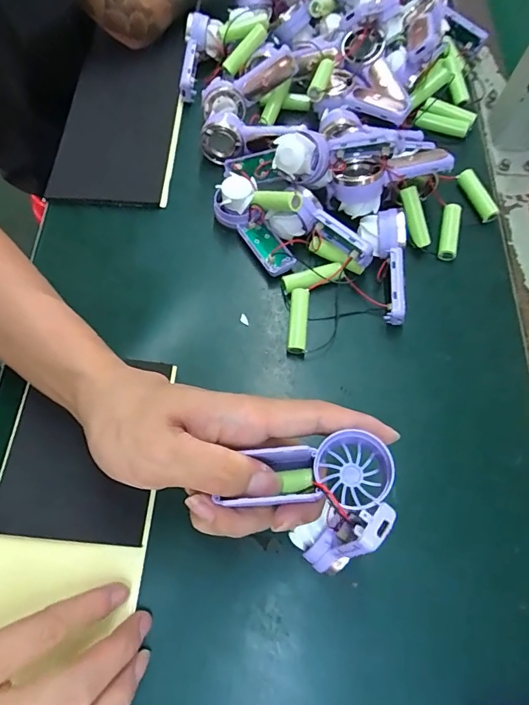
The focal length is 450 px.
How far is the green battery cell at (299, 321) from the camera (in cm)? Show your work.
Opposite edges: (300, 288), (295, 354)
Real span ≈ 5.2 cm
Span in pixels = √((300 − 295)² + (354 − 288)²) = 66 px
Depth = focal length × real span / span in pixels = 450 × 5.2 / 66 = 35.5 cm
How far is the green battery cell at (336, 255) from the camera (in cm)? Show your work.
Opposite edges: (309, 242), (363, 270)
Real span ≈ 5.0 cm
Span in pixels = √((363 − 309)² + (270 − 242)²) = 61 px
Depth = focal length × real span / span in pixels = 450 × 5.0 / 61 = 36.9 cm
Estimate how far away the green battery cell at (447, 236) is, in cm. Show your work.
Opposite edges: (453, 203), (446, 261)
Real span ≈ 5.0 cm
Span in pixels = √((453 − 446)² + (261 − 203)²) = 58 px
Depth = focal length × real span / span in pixels = 450 × 5.0 / 58 = 38.8 cm
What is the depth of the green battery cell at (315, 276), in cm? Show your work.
Opposite edges: (283, 286), (341, 270)
Real span ≈ 4.9 cm
Span in pixels = √((341 − 283)² + (286 − 270)²) = 60 px
Depth = focal length × real span / span in pixels = 450 × 4.9 / 60 = 36.8 cm
